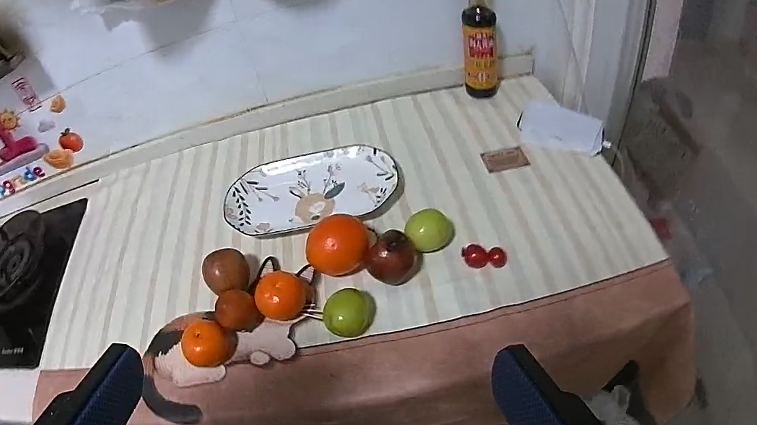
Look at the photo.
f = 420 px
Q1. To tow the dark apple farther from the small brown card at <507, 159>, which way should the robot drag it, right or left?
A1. left

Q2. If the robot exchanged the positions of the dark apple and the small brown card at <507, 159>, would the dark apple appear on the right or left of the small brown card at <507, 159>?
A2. right

